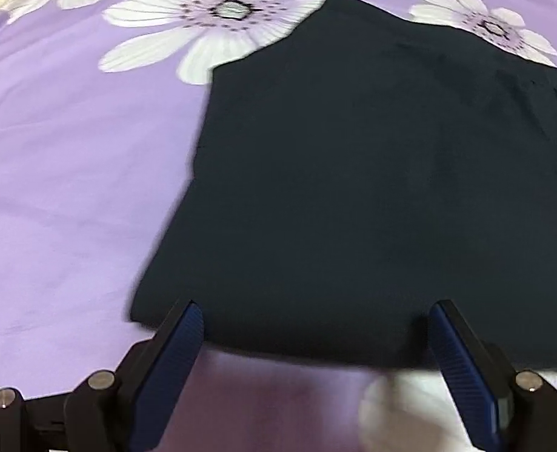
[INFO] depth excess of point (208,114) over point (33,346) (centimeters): 7.2
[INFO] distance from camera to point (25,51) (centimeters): 27.4
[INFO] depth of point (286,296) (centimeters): 14.9
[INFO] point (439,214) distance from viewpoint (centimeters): 17.9
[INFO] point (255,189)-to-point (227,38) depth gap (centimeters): 12.4
